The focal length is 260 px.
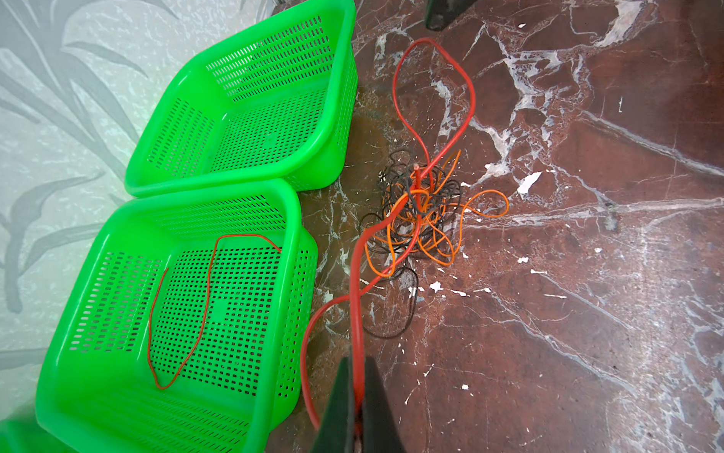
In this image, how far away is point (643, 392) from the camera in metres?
0.18

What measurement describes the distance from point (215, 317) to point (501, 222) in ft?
1.25

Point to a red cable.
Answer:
[356,298]

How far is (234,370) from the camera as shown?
32.2 cm

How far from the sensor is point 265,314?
328mm

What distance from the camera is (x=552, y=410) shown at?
0.655 feet

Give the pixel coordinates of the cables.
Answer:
(415, 219)

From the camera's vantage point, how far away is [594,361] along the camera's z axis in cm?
19.9

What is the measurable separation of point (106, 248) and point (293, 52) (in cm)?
39.8

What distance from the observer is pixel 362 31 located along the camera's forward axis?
1.450ft

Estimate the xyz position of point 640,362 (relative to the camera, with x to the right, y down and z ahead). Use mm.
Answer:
(201, 92, 189)

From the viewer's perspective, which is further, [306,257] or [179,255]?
[179,255]

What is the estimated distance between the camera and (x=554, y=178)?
0.25m

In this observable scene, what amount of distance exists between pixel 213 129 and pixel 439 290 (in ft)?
1.65

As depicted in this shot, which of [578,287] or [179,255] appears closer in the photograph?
[578,287]

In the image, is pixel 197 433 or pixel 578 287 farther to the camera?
pixel 197 433

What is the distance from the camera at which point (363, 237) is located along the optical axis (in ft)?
0.94

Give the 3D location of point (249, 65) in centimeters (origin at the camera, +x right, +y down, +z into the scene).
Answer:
(-19.4, -25.9, 44.0)

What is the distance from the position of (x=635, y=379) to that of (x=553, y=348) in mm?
48
